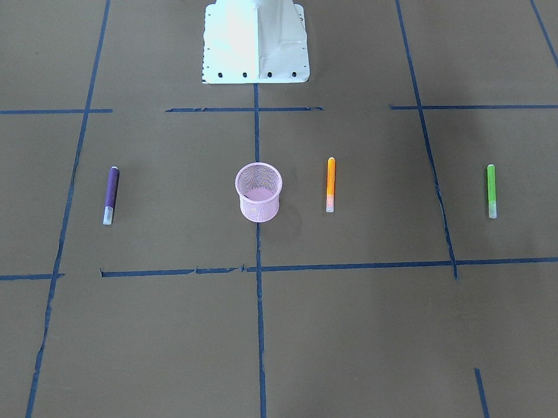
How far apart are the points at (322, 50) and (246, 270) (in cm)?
62.0
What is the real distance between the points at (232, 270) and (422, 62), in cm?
72.8
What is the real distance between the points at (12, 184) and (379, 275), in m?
0.795
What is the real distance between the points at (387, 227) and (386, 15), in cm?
63.1
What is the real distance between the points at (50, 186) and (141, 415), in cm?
51.0
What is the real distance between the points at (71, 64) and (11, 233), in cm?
44.9
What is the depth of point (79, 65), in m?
1.020
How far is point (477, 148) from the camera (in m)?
0.974
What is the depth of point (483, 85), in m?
1.060
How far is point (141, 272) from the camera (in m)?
0.819
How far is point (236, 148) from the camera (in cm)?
94.8
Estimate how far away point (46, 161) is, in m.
0.916
